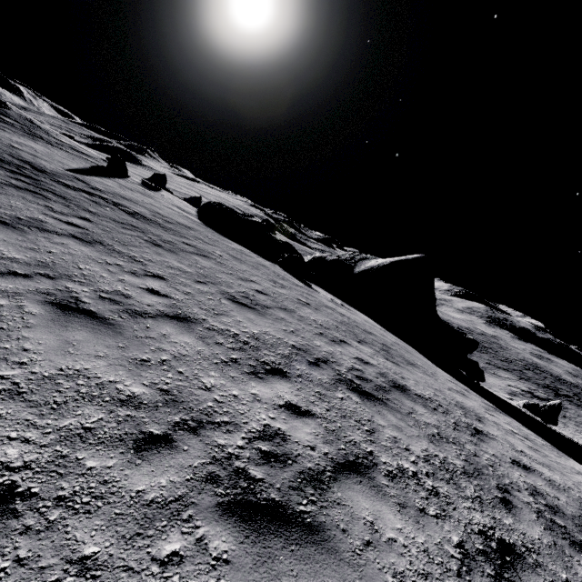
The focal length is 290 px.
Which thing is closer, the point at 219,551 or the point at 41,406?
the point at 219,551

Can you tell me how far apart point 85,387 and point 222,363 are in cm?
210

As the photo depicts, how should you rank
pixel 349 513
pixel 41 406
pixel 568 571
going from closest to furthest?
1. pixel 41 406
2. pixel 349 513
3. pixel 568 571

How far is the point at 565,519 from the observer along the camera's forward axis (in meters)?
5.31

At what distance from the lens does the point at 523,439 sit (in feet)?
30.1

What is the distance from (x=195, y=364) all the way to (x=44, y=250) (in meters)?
4.44

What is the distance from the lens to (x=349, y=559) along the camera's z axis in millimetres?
2865

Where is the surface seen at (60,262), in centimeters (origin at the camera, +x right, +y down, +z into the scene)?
(-475, -59, 599)

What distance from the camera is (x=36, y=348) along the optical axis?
3646 millimetres

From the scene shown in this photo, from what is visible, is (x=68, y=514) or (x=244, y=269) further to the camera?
(x=244, y=269)

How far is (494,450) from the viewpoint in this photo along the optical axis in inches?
267

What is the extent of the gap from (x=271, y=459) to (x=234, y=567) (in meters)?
1.24

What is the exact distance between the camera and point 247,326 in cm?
702

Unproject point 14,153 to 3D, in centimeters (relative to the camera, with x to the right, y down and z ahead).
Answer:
(-1282, -638, 1348)

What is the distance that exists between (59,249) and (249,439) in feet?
20.1

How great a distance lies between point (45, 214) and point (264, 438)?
8901 mm

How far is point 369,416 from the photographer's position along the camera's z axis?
568 cm

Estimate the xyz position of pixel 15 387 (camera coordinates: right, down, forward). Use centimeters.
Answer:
(-288, 101, 305)

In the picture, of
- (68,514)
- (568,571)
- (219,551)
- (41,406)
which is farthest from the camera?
(568,571)

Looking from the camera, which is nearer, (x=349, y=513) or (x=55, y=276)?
(x=349, y=513)

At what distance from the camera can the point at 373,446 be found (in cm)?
480

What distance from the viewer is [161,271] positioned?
26.2 ft

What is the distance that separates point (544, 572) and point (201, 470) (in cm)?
474
